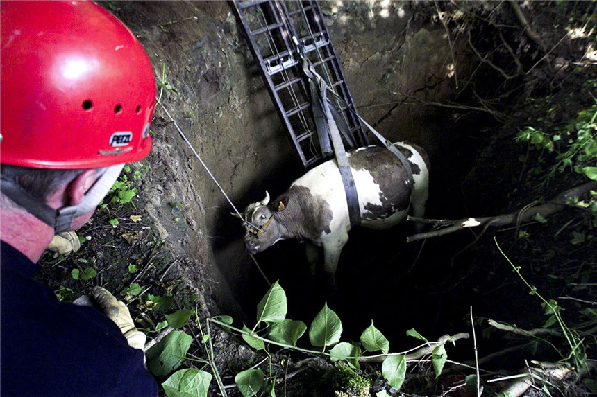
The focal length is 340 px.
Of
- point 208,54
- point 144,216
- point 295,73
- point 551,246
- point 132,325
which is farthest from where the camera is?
point 295,73

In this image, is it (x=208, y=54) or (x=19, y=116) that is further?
(x=208, y=54)

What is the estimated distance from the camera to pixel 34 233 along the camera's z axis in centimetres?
117

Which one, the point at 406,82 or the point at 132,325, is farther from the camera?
the point at 406,82

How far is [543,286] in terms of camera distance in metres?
2.68

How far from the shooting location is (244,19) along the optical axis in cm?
342

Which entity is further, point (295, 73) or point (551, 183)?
point (295, 73)

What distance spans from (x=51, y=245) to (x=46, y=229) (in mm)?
743

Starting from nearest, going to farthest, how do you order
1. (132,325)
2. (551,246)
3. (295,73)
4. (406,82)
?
(132,325)
(551,246)
(295,73)
(406,82)

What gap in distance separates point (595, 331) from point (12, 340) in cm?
279

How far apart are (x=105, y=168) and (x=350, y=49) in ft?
12.1

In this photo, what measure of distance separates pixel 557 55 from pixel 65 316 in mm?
4739

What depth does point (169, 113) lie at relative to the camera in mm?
2799

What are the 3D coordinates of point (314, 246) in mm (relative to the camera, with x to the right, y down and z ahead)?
(190, 590, 4137)

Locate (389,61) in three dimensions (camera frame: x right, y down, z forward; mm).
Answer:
(1227, -1847, 4582)

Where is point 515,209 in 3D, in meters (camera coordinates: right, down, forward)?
(1.96, 0.10, 3.08)

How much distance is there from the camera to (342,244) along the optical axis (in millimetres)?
3846

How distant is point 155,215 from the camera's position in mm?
2271

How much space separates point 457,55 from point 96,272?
5157mm

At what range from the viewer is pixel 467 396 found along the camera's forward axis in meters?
1.62

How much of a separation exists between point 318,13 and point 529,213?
297 centimetres

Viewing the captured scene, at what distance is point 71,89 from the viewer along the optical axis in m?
1.16

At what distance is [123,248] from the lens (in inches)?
80.0
